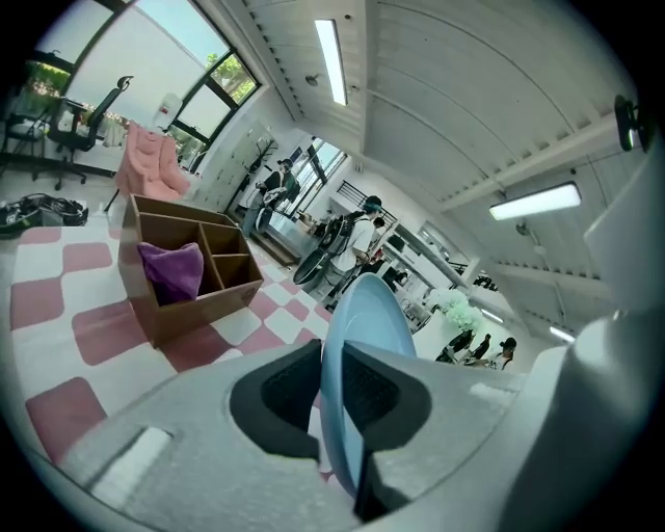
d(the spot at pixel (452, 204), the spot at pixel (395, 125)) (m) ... 1.6
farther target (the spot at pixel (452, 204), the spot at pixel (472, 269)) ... spot at pixel (472, 269)
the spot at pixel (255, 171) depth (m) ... 2.5
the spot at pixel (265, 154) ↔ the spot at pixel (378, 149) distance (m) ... 2.1
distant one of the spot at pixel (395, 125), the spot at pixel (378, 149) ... spot at pixel (378, 149)
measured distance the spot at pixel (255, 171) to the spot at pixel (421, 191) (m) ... 3.2
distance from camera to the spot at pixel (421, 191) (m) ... 2.6
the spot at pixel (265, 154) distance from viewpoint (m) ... 2.5
